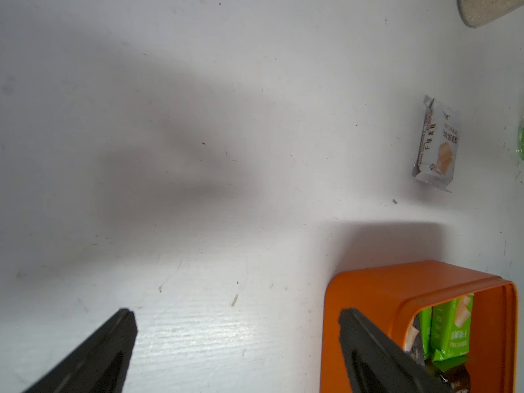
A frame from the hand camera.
Query: Which way, left or right, should a helper shove the green packet located at column 453, row 313, as seen by the camera, so the gap between it and the gripper shrinks?
A: right
B: left
Result: B
Query: Picture a shutter sliding down over the image from the top. Which gets covered first: the white packet located at column 433, row 171 or the green packet located at column 453, row 313?
A: the green packet
B: the white packet
Result: B
Query: Trimming the image from the top edge downward, which of the green packet located at column 453, row 313 or the white packet located at column 433, row 171 stays visible longer?
A: the white packet
B: the green packet
Result: B
